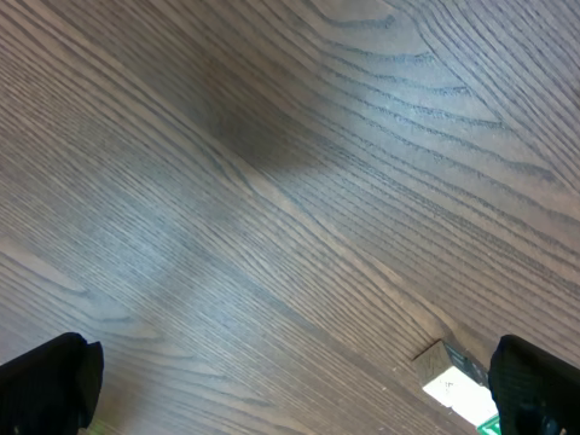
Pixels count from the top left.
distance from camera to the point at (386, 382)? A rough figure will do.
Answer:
33cm
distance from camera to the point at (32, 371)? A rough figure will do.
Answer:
7cm
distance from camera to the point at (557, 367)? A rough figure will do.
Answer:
8cm
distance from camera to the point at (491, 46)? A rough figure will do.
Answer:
23cm
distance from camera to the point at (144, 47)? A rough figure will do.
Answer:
23cm
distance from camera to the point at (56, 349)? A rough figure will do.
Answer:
8cm
